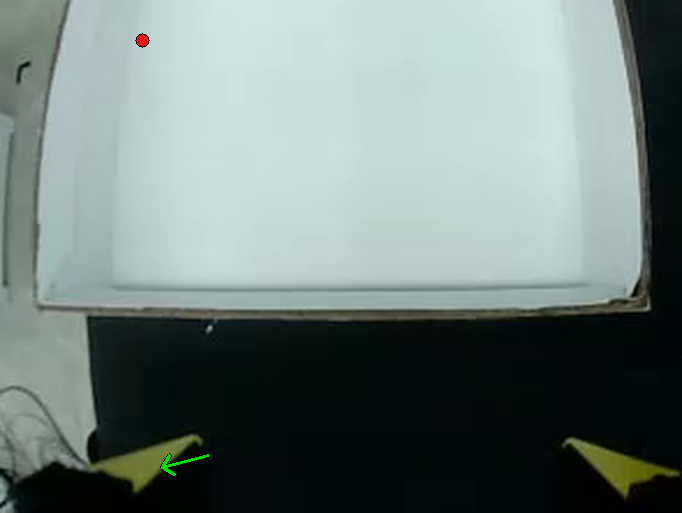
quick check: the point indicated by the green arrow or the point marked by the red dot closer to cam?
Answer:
The point indicated by the green arrow.
